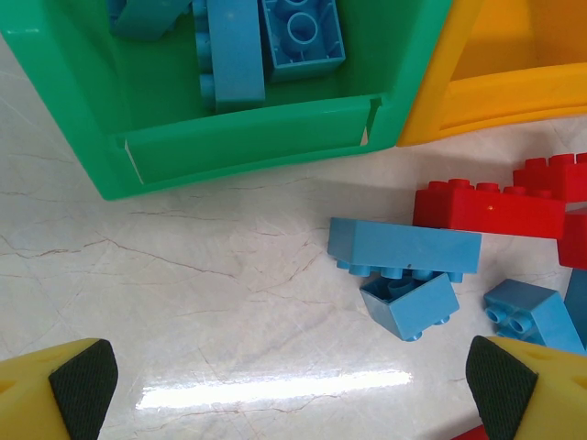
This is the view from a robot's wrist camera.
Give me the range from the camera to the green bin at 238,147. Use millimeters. 133 mm
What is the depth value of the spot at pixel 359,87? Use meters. 0.151 m
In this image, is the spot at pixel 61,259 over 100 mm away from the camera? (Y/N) Y
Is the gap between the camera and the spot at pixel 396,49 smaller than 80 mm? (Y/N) N
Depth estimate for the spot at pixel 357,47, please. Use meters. 0.146 m
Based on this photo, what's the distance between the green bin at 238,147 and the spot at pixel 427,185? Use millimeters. 111 mm
